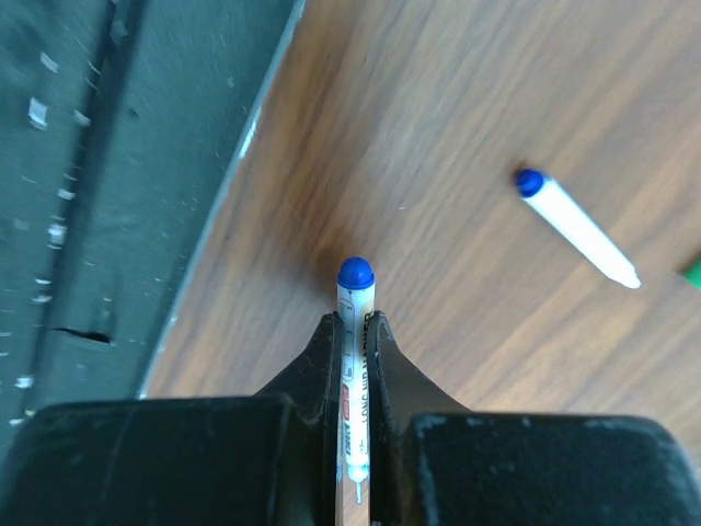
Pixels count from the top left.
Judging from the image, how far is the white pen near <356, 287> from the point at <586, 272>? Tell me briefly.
Best guess: 0.110 m.
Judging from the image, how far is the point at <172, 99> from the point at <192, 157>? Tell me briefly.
Best guess: 0.016 m.
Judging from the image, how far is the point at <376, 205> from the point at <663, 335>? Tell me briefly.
Best guess: 0.186 m.
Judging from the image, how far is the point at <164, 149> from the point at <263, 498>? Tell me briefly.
Best guess: 0.105 m.
